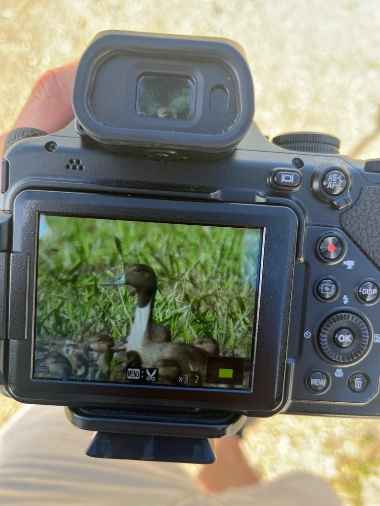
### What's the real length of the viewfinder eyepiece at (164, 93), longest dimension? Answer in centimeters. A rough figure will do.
5 cm.

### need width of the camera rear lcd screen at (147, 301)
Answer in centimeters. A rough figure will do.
7 cm.

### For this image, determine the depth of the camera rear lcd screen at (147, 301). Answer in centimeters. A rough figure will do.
20 cm.

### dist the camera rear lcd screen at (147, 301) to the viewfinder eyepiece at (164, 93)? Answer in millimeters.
61 mm.

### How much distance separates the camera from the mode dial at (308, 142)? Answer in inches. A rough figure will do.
8 in.

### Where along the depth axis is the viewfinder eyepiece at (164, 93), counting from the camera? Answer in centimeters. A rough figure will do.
19 cm.

